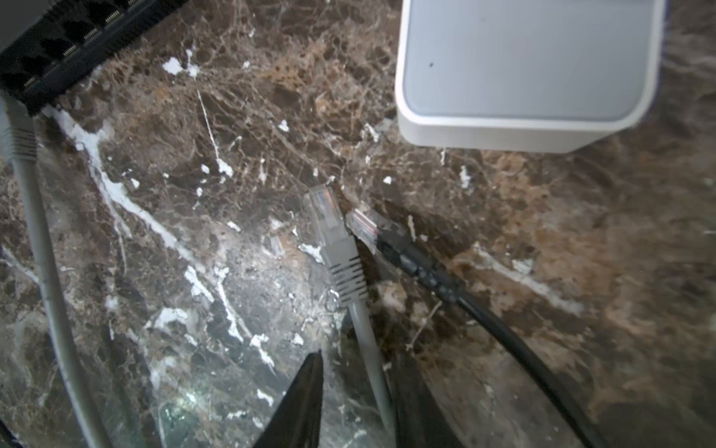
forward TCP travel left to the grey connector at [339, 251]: 2.3cm
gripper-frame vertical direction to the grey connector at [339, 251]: up
